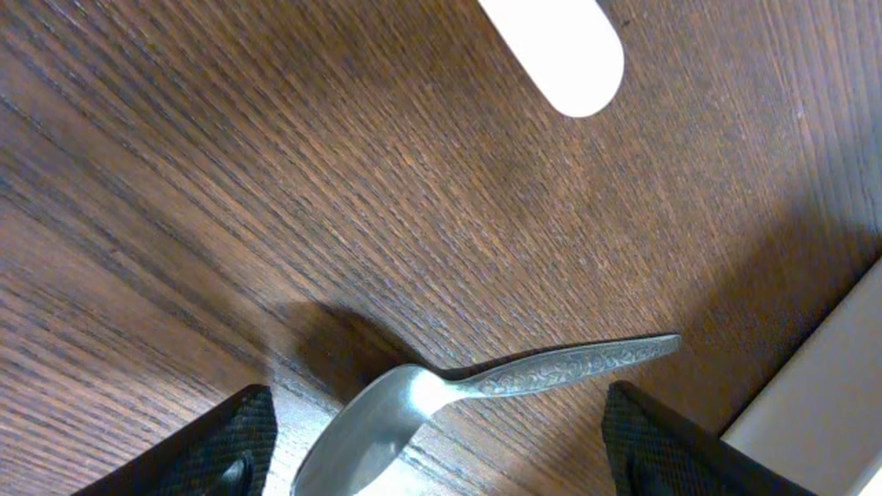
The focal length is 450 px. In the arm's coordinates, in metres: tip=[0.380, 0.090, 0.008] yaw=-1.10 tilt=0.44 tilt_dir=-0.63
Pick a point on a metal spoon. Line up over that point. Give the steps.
Metal spoon: pixel (368, 433)
Spot straight below the gripper: (408, 364)
Gap right in the image ≈ -0.011 m
Gap up in the image ≈ -0.016 m
Image right, in the arm's axes = (cos(yaw), sin(yaw)) = (cos(-1.10), sin(-1.10)) = (0.454, -0.891)
Image up, in the arm's axes = (-sin(yaw), cos(yaw)) = (0.891, 0.454)
Move = gap right · image right + gap up · image up = -0.011 · (0.454, -0.891) + (-0.016) · (0.891, 0.454) = (-0.019, 0.003) m
New position = tip + move = (0.380, 0.090) + (-0.019, 0.003) = (0.361, 0.093) m
Length of the move = √((-0.019)² + 0.003²) = 0.019 m
Lined up already (within 0.02 m)? 0.019 < 0.02, so yes
